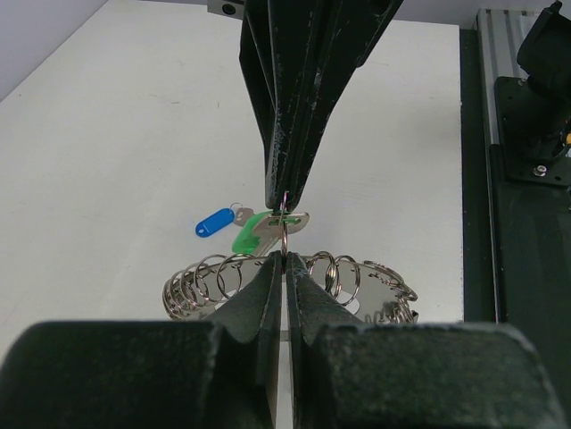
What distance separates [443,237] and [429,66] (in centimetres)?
31.1

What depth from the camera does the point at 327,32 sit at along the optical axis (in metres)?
0.11

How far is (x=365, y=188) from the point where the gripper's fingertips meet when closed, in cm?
29.4

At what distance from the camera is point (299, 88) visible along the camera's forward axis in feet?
0.39

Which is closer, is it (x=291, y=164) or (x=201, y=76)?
(x=291, y=164)

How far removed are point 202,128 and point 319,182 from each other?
19.2 cm

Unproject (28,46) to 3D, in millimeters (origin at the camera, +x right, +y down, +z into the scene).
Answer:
(-441, -294, 590)

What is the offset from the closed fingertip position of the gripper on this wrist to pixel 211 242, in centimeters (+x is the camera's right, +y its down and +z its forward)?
(-8.4, 0.8, 24.3)

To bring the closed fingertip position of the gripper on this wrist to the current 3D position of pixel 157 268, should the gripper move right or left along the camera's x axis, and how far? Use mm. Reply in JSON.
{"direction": "left", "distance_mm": 139}

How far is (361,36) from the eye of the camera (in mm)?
113

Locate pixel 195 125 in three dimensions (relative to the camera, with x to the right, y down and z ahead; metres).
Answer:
(-0.131, -0.135, 0.499)

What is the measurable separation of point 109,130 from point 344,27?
48.7 cm

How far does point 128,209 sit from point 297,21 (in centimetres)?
37.5

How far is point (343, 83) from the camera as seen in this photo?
4.74 inches

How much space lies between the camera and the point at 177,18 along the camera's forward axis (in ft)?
2.18

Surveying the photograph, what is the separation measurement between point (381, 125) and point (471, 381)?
0.48 m

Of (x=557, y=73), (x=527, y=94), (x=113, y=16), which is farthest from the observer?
(x=113, y=16)

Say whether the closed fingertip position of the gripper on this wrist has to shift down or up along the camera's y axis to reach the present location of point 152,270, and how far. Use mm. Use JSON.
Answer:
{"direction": "down", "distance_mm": 37}

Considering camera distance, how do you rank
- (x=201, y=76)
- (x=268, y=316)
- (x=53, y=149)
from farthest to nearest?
1. (x=201, y=76)
2. (x=53, y=149)
3. (x=268, y=316)

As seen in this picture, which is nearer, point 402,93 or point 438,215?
point 438,215

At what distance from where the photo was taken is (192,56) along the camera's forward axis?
1.947 ft

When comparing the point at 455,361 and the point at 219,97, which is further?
the point at 219,97

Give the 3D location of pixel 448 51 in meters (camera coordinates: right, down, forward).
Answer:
(0.262, -0.274, 0.564)

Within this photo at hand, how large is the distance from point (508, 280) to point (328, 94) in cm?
32.4

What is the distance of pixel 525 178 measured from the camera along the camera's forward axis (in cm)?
40.8

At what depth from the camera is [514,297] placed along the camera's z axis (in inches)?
13.30

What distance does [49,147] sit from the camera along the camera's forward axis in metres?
0.49
